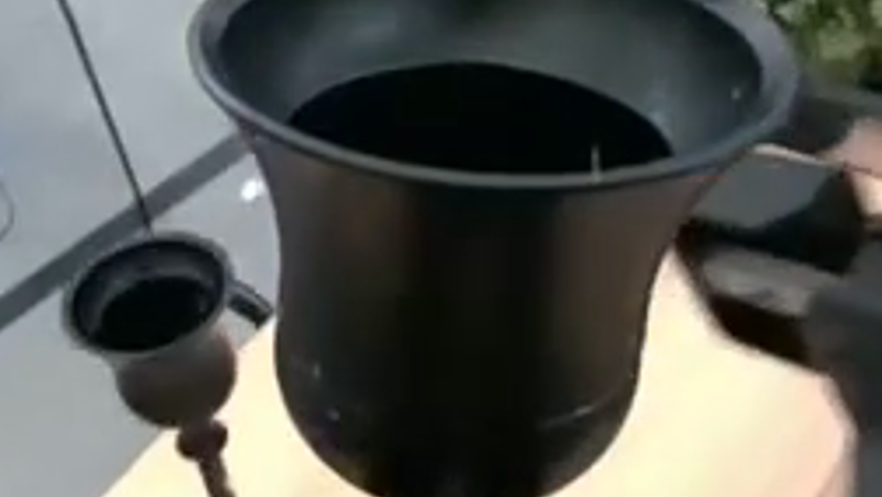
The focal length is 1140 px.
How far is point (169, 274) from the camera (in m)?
0.217
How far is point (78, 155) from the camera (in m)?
2.183
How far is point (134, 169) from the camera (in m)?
2.138
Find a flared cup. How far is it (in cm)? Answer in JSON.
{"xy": [495, 208], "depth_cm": 6.7}
